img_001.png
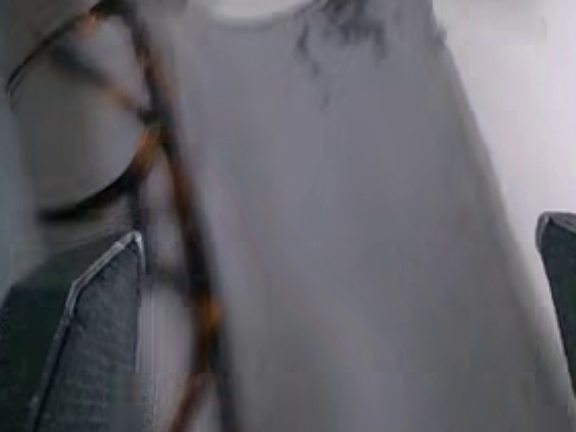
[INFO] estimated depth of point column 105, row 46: 20.3 cm
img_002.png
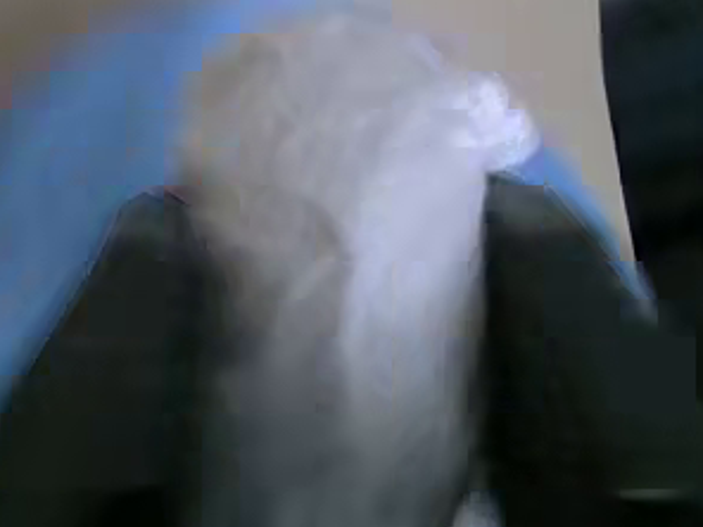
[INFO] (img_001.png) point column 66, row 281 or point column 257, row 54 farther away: point column 257, row 54
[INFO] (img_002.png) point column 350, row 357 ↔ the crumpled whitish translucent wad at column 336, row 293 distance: 0.5 cm
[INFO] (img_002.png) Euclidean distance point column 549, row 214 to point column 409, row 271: 1.5 cm
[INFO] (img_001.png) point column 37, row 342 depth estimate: 7.0 cm
